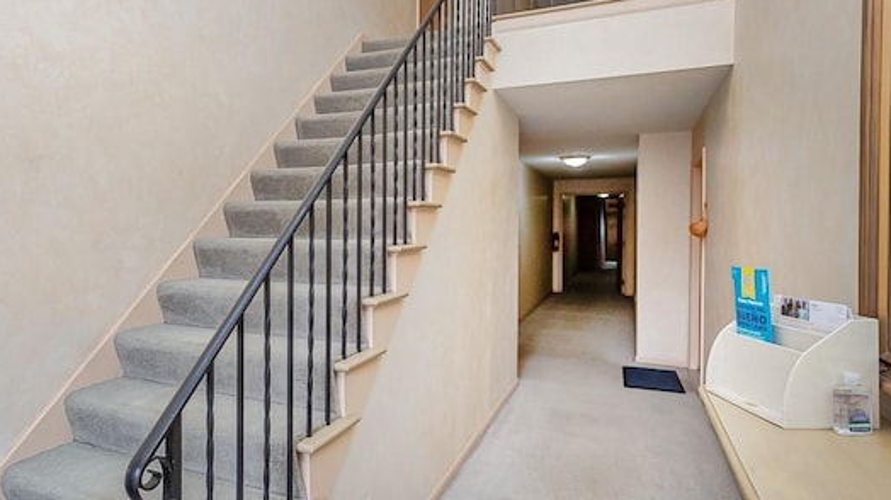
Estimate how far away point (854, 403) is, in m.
1.183
